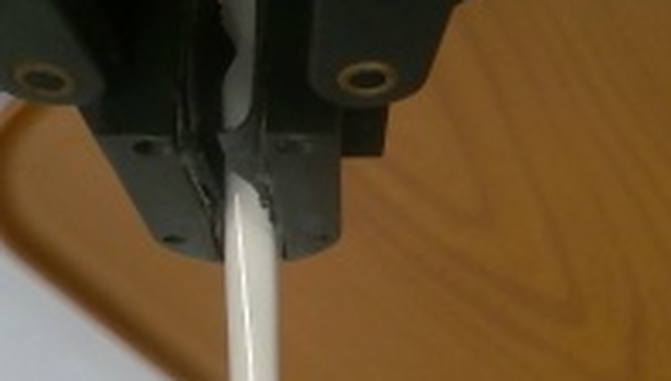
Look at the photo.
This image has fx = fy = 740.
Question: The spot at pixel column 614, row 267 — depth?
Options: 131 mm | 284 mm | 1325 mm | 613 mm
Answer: 284 mm

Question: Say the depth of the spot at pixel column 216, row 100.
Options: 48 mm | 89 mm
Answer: 89 mm

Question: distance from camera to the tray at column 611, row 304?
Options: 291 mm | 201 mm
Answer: 291 mm

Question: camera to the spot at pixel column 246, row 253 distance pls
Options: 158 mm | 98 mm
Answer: 98 mm

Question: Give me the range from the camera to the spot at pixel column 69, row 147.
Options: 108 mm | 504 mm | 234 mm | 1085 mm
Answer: 234 mm

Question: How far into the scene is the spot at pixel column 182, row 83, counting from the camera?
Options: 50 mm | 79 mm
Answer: 79 mm

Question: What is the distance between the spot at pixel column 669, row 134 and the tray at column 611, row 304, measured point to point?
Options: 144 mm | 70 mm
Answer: 70 mm

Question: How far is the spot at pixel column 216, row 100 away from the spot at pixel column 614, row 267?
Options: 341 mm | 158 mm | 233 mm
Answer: 233 mm

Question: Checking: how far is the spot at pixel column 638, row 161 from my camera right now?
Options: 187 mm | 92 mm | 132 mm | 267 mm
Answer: 267 mm

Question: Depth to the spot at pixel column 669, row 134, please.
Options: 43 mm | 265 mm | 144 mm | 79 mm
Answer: 265 mm

